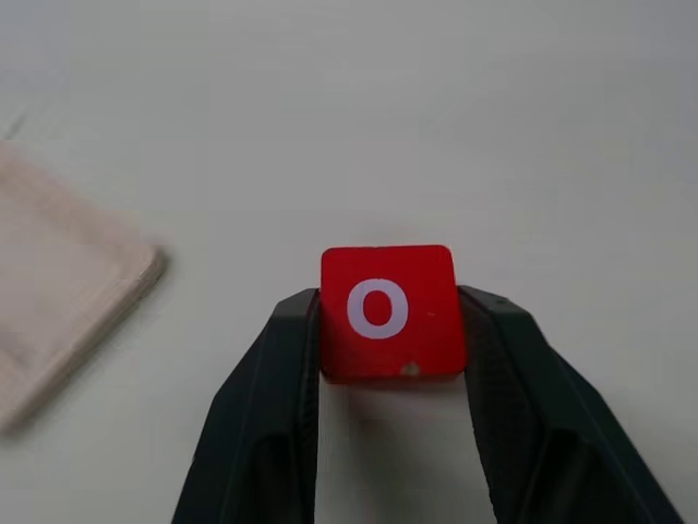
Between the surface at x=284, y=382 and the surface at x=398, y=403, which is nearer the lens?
The surface at x=284, y=382
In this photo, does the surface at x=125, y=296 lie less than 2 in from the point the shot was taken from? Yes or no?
No
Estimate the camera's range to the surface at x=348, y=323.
About 3.6 in
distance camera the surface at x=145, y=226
About 5.2 in
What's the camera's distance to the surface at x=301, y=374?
About 2.6 in
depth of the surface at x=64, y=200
About 5.4 in
